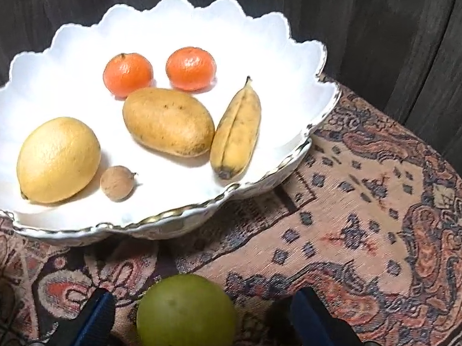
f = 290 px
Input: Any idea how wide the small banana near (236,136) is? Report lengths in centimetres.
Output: 2.6 centimetres
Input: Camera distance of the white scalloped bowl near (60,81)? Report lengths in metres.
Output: 0.243 metres
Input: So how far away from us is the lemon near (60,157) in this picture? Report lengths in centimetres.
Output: 15.6 centimetres
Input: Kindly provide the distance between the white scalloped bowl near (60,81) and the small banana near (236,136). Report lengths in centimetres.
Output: 20.0 centimetres
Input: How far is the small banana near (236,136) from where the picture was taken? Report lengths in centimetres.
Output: 17.0 centimetres
